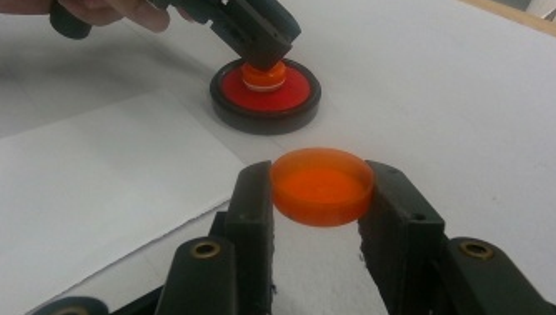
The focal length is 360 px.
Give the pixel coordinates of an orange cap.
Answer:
(322,185)

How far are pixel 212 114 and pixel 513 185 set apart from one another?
0.176 meters

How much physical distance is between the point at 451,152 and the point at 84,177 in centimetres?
20.1

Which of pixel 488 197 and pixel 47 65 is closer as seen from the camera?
pixel 488 197

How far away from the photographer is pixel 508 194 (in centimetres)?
18.8

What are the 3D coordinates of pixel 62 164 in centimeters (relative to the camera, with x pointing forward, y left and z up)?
(18.7, 11.0, -0.4)

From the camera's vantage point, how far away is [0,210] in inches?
6.48

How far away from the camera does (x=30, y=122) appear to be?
0.686 ft

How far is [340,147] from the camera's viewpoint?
208 millimetres

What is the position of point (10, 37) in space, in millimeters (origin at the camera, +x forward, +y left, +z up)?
(275, 198, 89)

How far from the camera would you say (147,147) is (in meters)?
0.199

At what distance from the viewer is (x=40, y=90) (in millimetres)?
231

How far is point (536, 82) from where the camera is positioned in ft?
0.883

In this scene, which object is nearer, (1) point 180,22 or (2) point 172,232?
(2) point 172,232

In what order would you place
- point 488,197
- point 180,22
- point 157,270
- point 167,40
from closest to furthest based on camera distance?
point 157,270 < point 488,197 < point 167,40 < point 180,22

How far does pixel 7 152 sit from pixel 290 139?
0.150 meters

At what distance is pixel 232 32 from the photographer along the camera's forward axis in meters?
0.193

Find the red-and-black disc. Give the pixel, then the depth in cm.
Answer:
(267, 97), 21.7 cm

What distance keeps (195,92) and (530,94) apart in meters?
0.237
